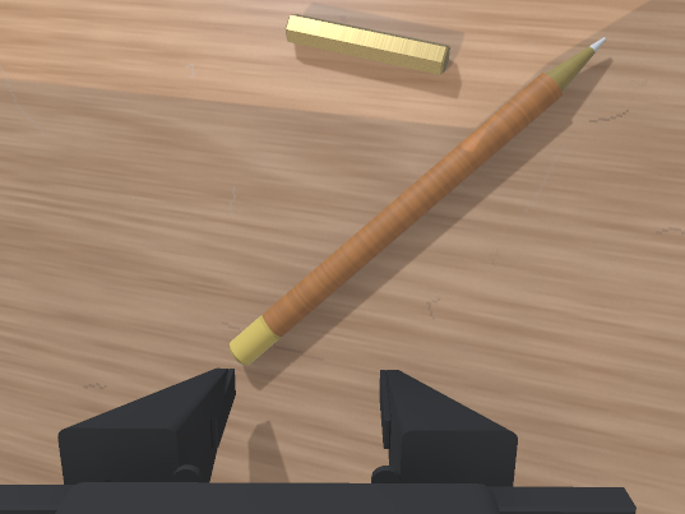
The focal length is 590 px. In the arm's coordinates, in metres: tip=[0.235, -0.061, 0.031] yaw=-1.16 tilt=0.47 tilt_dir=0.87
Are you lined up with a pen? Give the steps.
Pen: pixel (408, 208)
Spot straight below the gripper: (315, 378)
Error right in the image ≈ 0.026 m
Error up in the image ≈ 0.044 m
Image right, in the arm's axes = (cos(yaw), sin(yaw)) = (cos(-1.16), sin(-1.16)) = (0.399, -0.917)
Image up, in the arm's axes = (-sin(yaw), cos(yaw)) = (0.917, 0.399)
Move = error right × image right + error up × image up = 0.026 × (0.399, -0.917) + 0.044 × (0.917, 0.399) = (0.051, -0.006) m
Target = tip + move = (0.235, -0.061) + (0.051, -0.006) = (0.286, -0.067) m
Distance to move = √(0.051² + (-0.006)²) = 0.051 m
Lined up (within 0.02 m)? 0.051 ≥ 0.02, so no
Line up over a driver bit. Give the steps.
Driver bit: pixel (368, 44)
Spot straight below the gripper: (315, 378)
Error right in the image ≈ 0.015 m
Error up in the image ≈ 0.090 m
Image right, in the arm's axes = (cos(yaw), sin(yaw)) = (cos(-1.16), sin(-1.16)) = (0.399, -0.917)
Image up, in the arm's axes = (-sin(yaw), cos(yaw)) = (0.917, 0.399)
Move = error right × image right + error up × image up = 0.015 × (0.399, -0.917) + 0.090 × (0.917, 0.399) = (0.089, 0.022) m
Target = tip + move = (0.235, -0.061) + (0.089, 0.022) = (0.324, -0.039) m
Distance to move = √(0.089² + 0.022²) = 0.092 m
Lined up already (within 0.02 m)? 0.092 ≥ 0.02, so no
